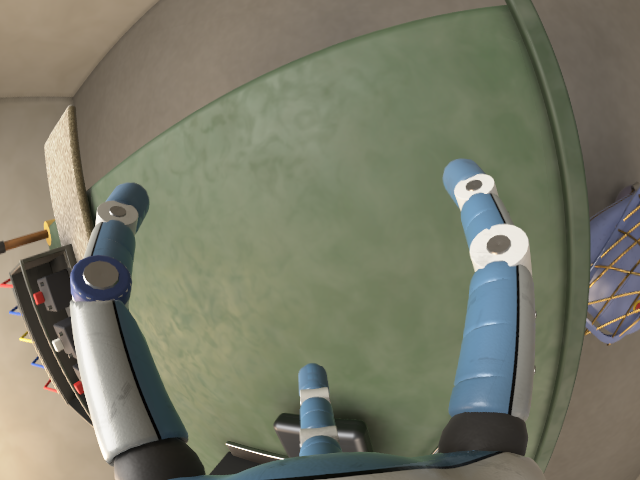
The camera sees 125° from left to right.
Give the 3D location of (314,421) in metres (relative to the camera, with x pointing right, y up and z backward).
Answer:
(-0.003, -0.089, -0.125)

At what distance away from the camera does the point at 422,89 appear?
0.227m

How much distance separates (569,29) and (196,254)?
1365 millimetres

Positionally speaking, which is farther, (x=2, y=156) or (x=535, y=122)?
(x=2, y=156)

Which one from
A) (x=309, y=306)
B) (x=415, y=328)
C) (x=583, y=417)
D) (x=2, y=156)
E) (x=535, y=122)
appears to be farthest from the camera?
(x=2, y=156)

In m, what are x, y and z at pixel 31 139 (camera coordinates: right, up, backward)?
(-2.202, 0.767, -1.359)

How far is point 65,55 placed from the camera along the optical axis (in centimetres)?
116.6

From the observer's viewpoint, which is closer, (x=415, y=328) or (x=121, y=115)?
(x=415, y=328)

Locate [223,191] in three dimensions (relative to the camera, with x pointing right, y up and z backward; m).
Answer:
(-0.114, 0.057, -0.329)

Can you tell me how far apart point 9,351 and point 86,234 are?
73.68 inches

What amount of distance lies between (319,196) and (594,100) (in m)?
1.148

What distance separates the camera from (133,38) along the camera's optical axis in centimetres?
129.3

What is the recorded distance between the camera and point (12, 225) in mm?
1225

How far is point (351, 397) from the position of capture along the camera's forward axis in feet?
1.106

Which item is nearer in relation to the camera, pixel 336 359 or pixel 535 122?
pixel 535 122

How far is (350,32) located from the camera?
90.9 cm

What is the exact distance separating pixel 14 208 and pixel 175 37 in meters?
1.628

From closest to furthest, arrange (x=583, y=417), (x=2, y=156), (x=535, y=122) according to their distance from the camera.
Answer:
(x=535, y=122) < (x=583, y=417) < (x=2, y=156)

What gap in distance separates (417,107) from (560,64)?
1.015 m

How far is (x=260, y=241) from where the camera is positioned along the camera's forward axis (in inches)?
12.85

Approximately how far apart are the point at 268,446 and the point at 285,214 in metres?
0.429

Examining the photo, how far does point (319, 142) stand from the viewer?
0.899 feet

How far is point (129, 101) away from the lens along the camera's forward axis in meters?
1.402
